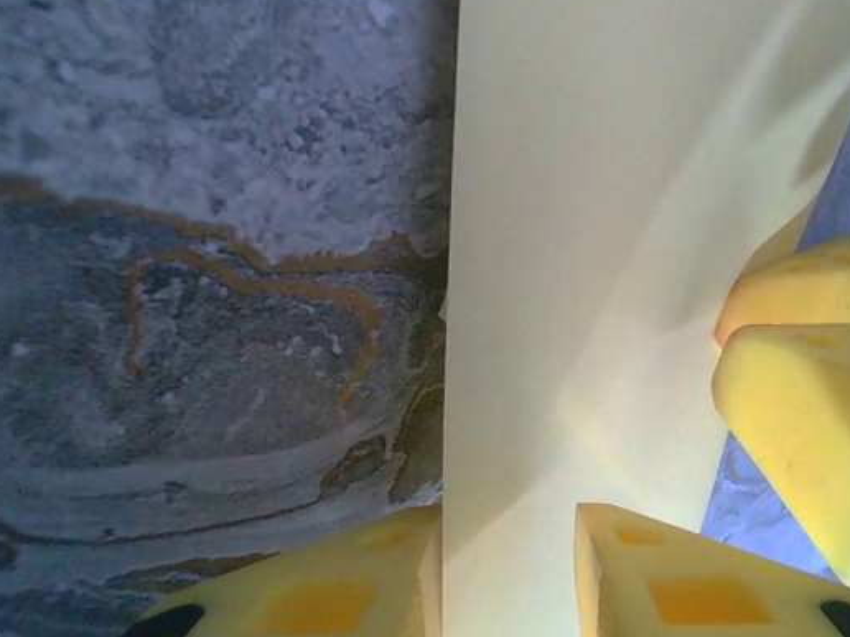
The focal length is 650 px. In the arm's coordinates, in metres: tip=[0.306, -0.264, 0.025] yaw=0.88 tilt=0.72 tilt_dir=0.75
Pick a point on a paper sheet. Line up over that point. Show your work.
Paper sheet: at (667, 56)
Where the gripper would land: (466, 501)
Offset right in the picture ≈ 0.036 m
Offset up in the picture ≈ 0.061 m
Picture right, in the arm's axes = (cos(yaw), sin(yaw)) = (cos(0.88), sin(0.88)) = (0.637, 0.771)
Picture up, in the arm's axes = (-sin(yaw), cos(yaw)) = (-0.771, 0.637)
Move = offset right × picture right + offset up × picture up = 0.036 × (0.637, 0.771) + 0.061 × (-0.771, 0.637) = (-0.024, 0.067) m
Target = tip + move = (0.306, -0.264) + (-0.024, 0.067) = (0.282, -0.197) m
Length of the move = √((-0.024)² + 0.067²) = 0.071 m
Already lined up (within 0.02 m)? 0.071 ≥ 0.02, so no
